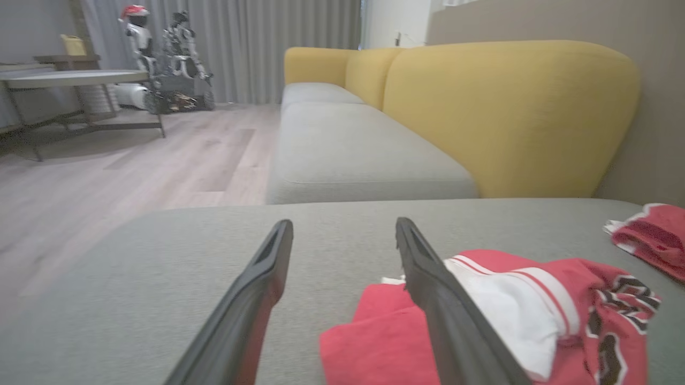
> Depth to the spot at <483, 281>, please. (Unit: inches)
approximately 8.7 inches
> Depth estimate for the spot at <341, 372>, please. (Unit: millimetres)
approximately 180 millimetres
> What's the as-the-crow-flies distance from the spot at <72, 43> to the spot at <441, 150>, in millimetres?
approximately 3149 millimetres
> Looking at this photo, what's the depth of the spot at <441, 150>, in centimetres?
approximately 95.7 centimetres
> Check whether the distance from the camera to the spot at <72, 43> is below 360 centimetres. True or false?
true
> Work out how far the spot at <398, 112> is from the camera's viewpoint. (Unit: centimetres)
approximately 136.2 centimetres
